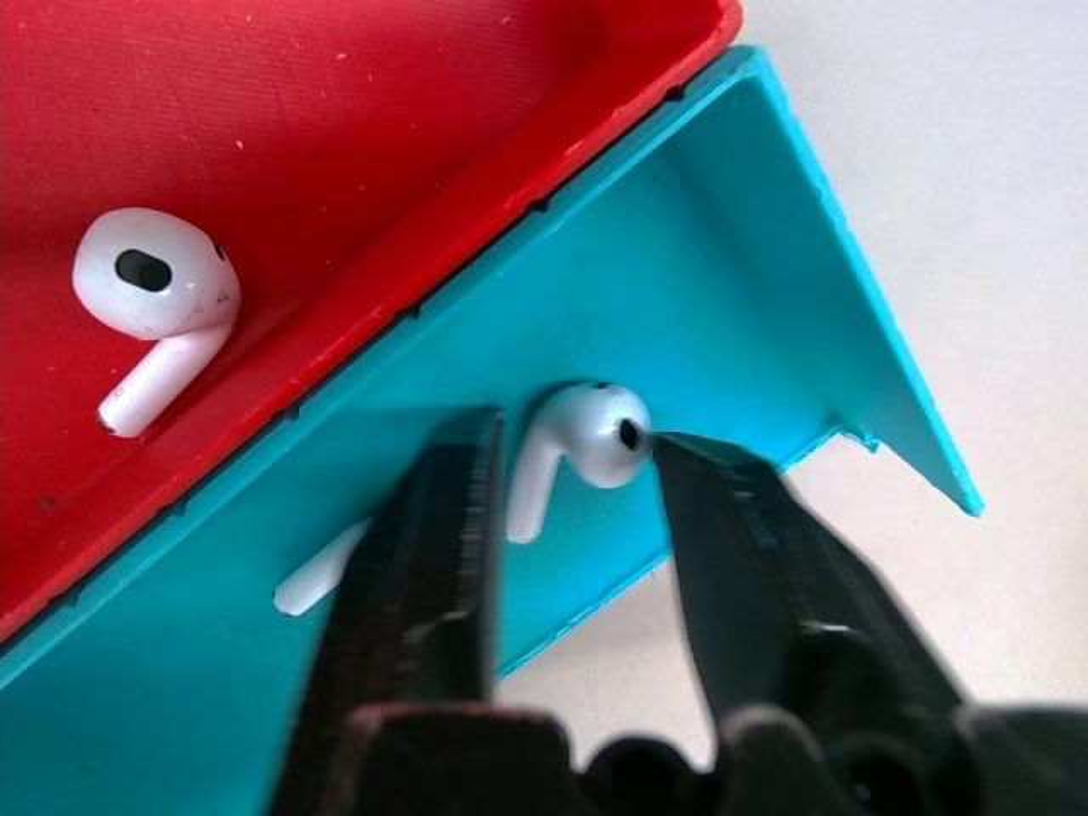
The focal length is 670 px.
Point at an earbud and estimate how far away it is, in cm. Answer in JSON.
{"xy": [153, 276], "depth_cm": 8.0}
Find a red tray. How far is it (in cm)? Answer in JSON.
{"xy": [352, 143], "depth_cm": 9.1}
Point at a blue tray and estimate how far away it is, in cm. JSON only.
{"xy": [692, 272], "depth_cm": 10.3}
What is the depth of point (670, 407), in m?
0.114
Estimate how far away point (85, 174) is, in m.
0.085
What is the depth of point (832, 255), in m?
0.077
